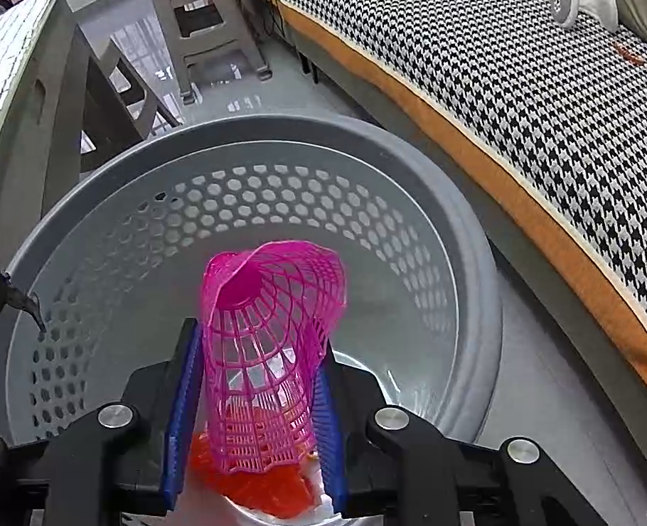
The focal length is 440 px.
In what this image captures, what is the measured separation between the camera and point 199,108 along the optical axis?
61.88 inches

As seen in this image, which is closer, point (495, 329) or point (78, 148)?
point (495, 329)

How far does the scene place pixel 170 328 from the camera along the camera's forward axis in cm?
33.8

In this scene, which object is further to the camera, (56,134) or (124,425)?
(56,134)

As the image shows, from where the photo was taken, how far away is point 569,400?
701mm

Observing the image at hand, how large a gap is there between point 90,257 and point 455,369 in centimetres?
23.6

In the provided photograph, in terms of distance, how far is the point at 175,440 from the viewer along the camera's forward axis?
0.073 meters

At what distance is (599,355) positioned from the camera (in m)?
0.591

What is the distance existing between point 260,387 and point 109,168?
196mm

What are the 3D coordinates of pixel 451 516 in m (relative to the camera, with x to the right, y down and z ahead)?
(0.021, 0.039, 0.057)

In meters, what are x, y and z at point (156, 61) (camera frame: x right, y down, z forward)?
(-0.802, -1.001, 1.887)

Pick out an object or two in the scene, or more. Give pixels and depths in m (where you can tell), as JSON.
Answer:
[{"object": "grey perforated basket", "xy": [392, 205], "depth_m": 0.236}, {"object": "pink mesh shuttlecock", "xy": [264, 362]}]

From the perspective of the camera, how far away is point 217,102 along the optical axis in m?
1.568

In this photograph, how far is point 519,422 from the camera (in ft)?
2.317

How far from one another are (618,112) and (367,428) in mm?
723

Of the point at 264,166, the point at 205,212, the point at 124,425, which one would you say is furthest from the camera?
the point at 205,212

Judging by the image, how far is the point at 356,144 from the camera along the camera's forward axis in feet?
0.754

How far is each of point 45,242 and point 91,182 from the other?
0.049 m
